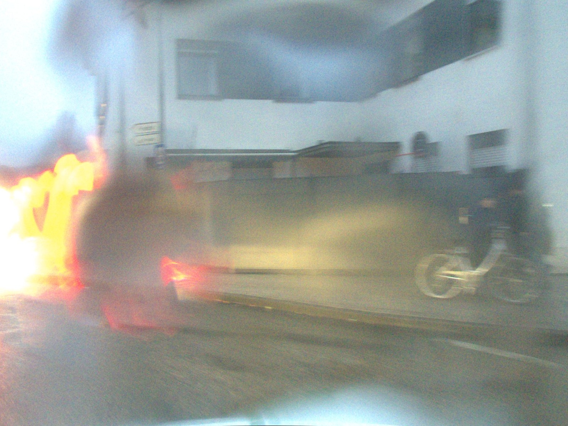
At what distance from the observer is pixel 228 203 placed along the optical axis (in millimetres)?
12494

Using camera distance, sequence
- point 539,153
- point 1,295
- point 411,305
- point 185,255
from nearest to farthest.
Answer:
point 411,305 < point 1,295 < point 539,153 < point 185,255

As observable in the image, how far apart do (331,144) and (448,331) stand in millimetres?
11842

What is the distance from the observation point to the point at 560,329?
715 cm

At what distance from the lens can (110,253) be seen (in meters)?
16.4

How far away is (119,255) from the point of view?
53.9ft

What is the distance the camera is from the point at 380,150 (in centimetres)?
1653

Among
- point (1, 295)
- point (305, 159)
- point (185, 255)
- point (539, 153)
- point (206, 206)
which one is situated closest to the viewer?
point (1, 295)

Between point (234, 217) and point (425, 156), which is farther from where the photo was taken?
point (425, 156)

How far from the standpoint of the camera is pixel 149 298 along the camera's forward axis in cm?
1039

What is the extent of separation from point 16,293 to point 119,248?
4669mm

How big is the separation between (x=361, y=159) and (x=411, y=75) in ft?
10.7

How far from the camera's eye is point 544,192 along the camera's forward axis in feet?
32.6

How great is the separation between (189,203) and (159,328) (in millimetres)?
6250

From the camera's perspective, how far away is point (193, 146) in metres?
17.2

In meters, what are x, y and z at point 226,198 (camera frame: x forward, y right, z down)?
(12.54, -1.26, -0.29)

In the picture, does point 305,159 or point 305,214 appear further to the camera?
point 305,159

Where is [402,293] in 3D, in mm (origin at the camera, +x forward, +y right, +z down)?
(9468, 1934, 1250)

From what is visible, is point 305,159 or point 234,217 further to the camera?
point 305,159

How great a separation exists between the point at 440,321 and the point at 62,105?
31346 millimetres

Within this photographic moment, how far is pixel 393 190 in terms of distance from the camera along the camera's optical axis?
38.2ft

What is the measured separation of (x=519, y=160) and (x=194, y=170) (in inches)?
364

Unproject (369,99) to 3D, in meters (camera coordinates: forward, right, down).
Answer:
(18.10, 2.67, -3.40)
